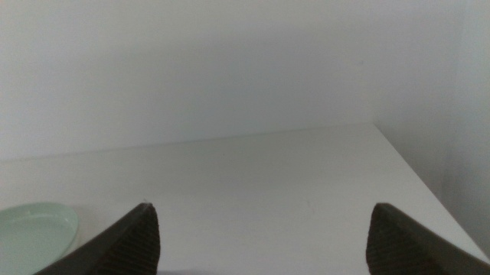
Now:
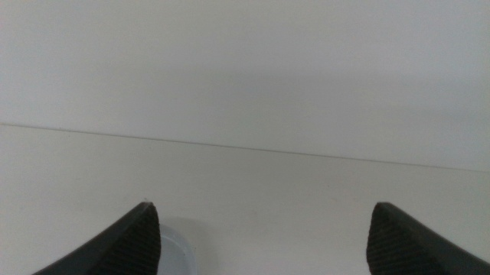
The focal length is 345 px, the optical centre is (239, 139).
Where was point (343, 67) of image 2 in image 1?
[211, 35]
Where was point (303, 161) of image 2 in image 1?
[200, 143]
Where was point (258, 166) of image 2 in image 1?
[155, 153]
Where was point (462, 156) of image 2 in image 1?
[333, 109]
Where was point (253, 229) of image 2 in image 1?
[145, 192]
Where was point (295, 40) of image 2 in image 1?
[164, 14]
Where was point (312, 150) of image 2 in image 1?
[207, 130]
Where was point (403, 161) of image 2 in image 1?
[288, 126]
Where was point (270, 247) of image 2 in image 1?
[163, 200]
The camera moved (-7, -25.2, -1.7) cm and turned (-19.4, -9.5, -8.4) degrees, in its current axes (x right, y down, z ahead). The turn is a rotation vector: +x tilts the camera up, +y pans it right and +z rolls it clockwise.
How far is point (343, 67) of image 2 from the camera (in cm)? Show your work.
Same point in image 1: (211, 35)
Lens distortion: small
Without the rotation = (211, 35) rotated by (19.4, 9.5, 8.4) degrees = (297, -113)
Disparity in y = -113 - 67 = -180 px
Pixels from centre = -113 - 139 = -252 px
Depth = (focal length × move down - pixels from centre × move ahead) / disparity = (345 × (-25.2) - (-252) × (-1.7)) / (-180) = (-8694 - 428.4) / (-180) = -9122.4 / (-180) = 50.7 cm
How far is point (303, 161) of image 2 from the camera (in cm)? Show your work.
Same point in image 1: (200, 143)
Lens distortion: small
Without the rotation = (200, 143) rotated by (19.4, 9.5, 8.4) degrees = (266, 21)
Disparity in y = 21 - 161 = -140 px
Pixels from centre = 21 - 139 = -118 px
Depth = (focal length × move down - pixels from centre × move ahead) / disparity = (345 × (-25.2) - (-118) × (-1.7)) / (-140) = (-8694 - 200.6) / (-140) = -8894.6 / (-140) = 63.5 cm
